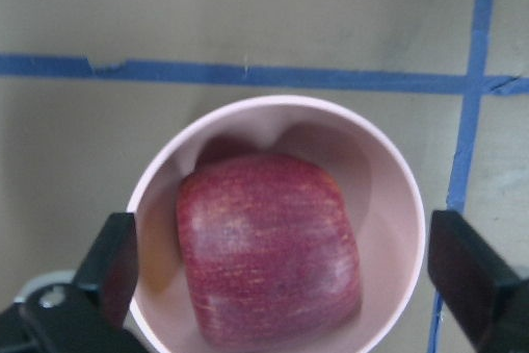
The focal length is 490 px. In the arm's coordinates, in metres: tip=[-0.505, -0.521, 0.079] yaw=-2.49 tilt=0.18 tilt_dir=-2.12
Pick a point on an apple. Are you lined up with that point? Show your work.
Apple: pixel (269, 250)
Going straight down, the gripper lands at: (269, 204)
Offset right in the image ~ -0.001 m
Offset up in the image ~ -0.016 m
Image right, in the arm's axes = (cos(yaw), sin(yaw)) = (cos(-2.49), sin(-2.49)) = (-0.795, -0.606)
Image up, in the arm's axes = (-sin(yaw), cos(yaw)) = (0.606, -0.795)
Move = offset right * image right + offset up * image up = -0.001 * (-0.795, -0.606) + (-0.016) * (0.606, -0.795) = (-0.009, 0.013) m
Goal = tip + move = (-0.505, -0.521) + (-0.009, 0.013) = (-0.514, -0.508) m
Distance to move = sqrt((-0.009)**2 + 0.013**2) = 0.016 m
Lined up (within 0.02 m)? 0.016 < 0.02, so yes
